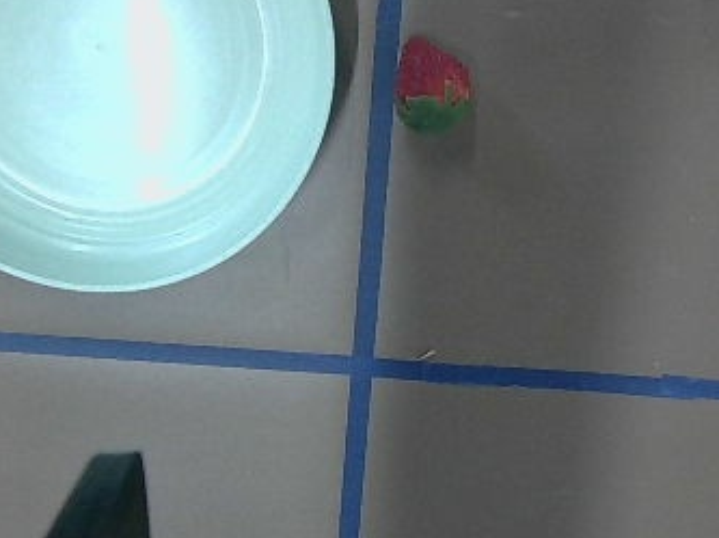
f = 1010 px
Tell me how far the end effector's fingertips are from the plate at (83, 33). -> 30.4 cm
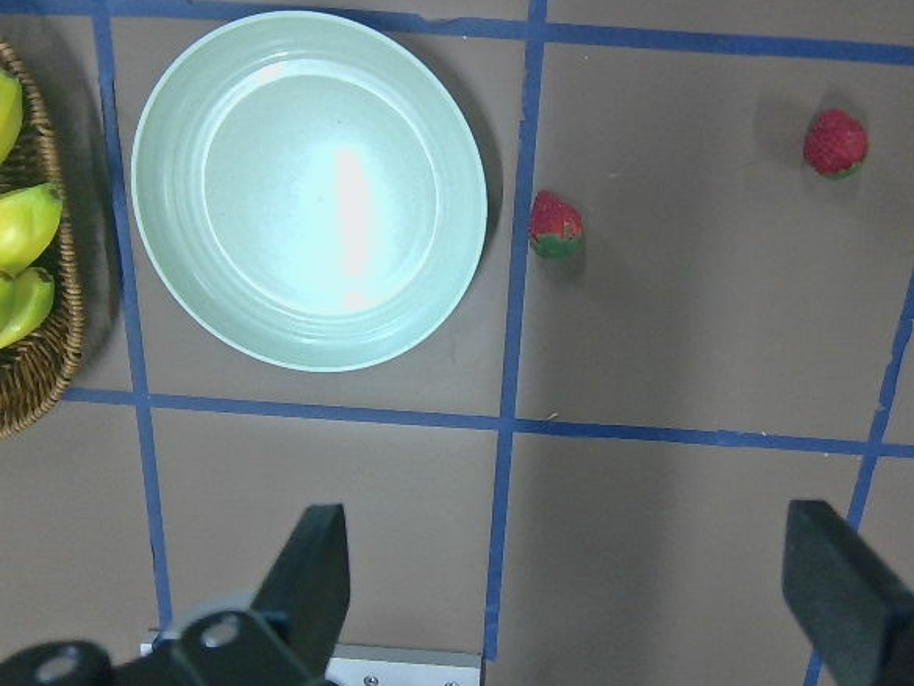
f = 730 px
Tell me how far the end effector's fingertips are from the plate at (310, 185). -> 31.5 cm
